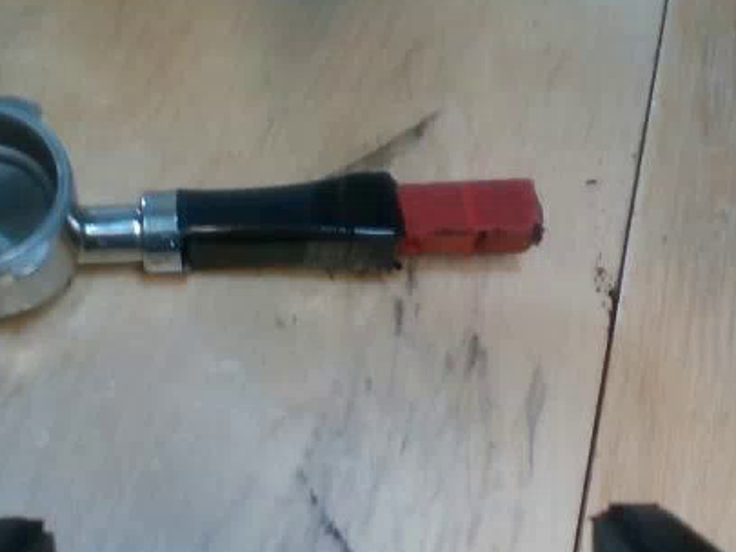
Operator: What's the distance to the wooden tabletop at (437, 434) from the camera position?
Robot: Maybe 344 millimetres.
Operator: How far into the scene is the holder at (198, 226), counting from the camera?
Robot: About 343 millimetres.
Operator: what is distance of the spot at pixel (337, 55) to the camera
Robot: Close to 418 millimetres.
Operator: What's the distance to the spot at pixel (51, 465) from the camera position?
Robot: Looks like 317 millimetres.
Operator: how about the spot at pixel (558, 396), is it farther than 200 millimetres from the camera
Robot: yep
